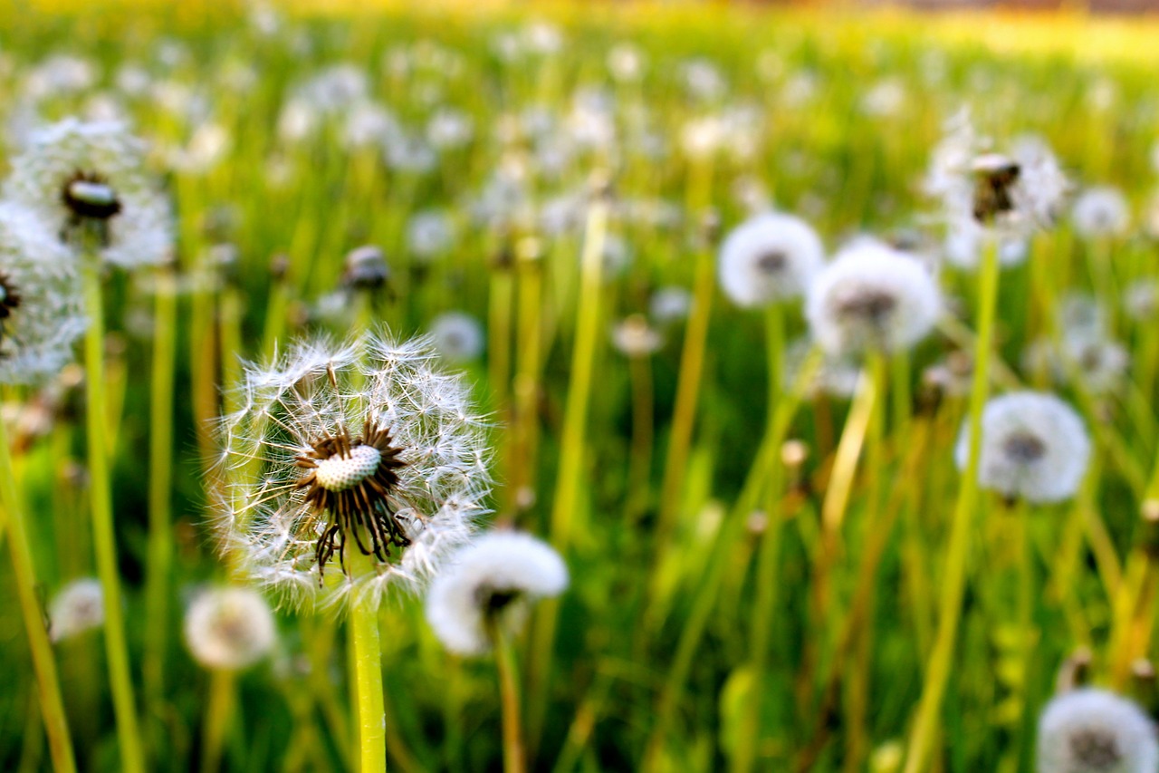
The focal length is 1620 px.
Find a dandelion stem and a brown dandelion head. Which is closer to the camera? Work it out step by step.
Dandelion stem: pixel (161, 480), depth ≈ 52.2 cm
Brown dandelion head: pixel (355, 493), depth ≈ 27.3 cm
Compare the depths: 27.3 < 52.2
Closer: brown dandelion head
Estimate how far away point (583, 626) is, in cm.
52.6
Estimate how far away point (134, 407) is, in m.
0.67
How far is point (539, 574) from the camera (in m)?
0.39
